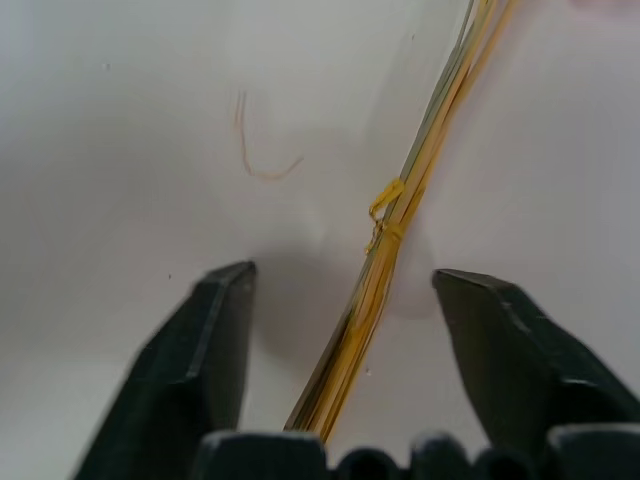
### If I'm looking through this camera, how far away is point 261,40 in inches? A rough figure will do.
From the lens, point 261,40 is about 5 inches away.

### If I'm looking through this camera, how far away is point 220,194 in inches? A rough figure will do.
From the lens, point 220,194 is about 4 inches away.

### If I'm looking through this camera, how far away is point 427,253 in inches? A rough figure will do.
From the lens, point 427,253 is about 5 inches away.

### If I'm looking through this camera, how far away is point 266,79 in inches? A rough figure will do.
From the lens, point 266,79 is about 5 inches away.

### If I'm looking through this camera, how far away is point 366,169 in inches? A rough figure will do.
From the lens, point 366,169 is about 5 inches away.

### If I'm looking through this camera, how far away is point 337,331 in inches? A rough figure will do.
From the lens, point 337,331 is about 4 inches away.

